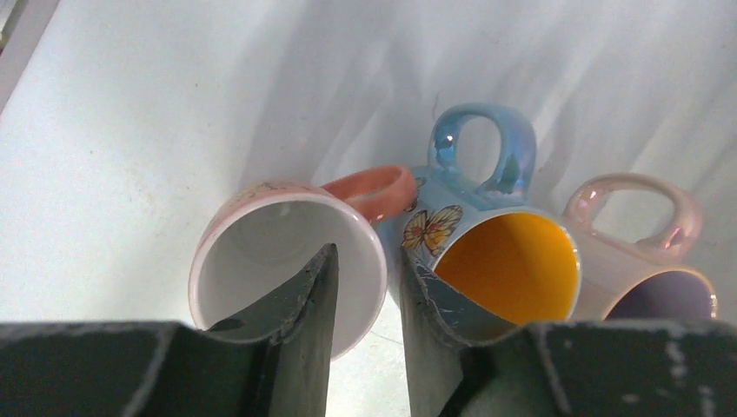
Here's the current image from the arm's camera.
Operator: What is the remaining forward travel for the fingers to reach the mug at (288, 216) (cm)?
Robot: 6.6
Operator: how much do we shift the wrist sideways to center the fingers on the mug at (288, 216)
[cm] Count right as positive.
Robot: -5.0
